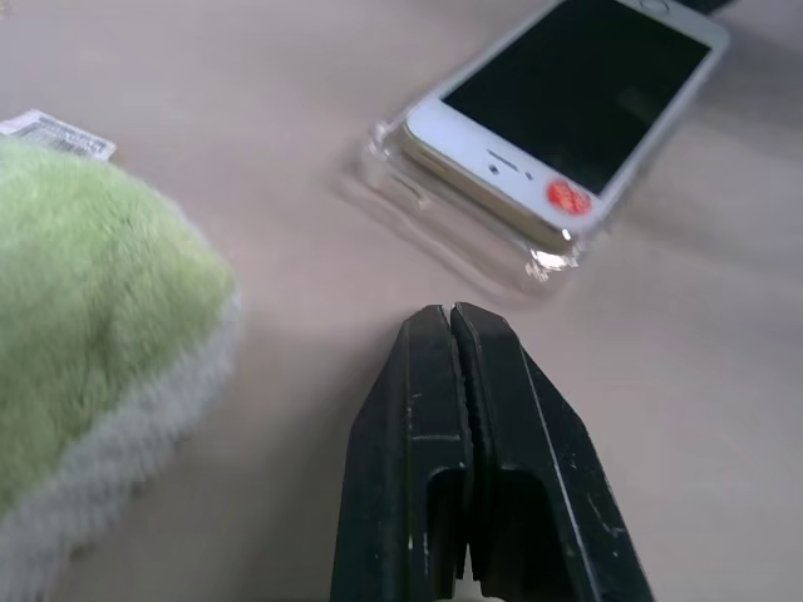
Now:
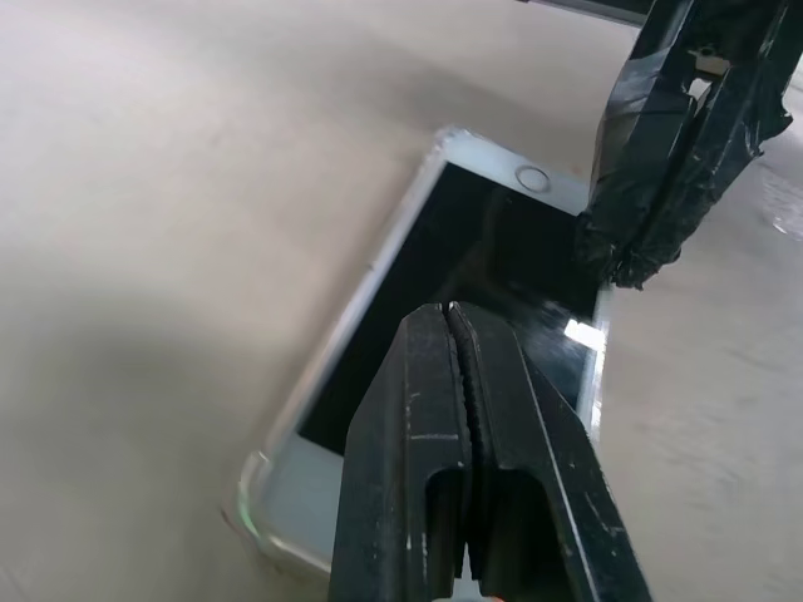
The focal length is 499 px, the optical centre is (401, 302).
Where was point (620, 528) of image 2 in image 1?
on the gripper
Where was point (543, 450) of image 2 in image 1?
on the gripper
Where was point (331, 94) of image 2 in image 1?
out of view
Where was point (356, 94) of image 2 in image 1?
out of view
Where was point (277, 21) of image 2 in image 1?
out of view
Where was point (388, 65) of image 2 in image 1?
out of view
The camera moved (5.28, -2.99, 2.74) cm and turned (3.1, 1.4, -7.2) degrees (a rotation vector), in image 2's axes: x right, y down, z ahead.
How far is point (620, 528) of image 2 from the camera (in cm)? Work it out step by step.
In image 1: it moves with the camera, so can't triangulate
Depth by eye ≈ 5.4 cm
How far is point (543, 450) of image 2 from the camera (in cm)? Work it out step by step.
In image 1: it moves with the camera, so can't triangulate
Depth by eye ≈ 5.9 cm
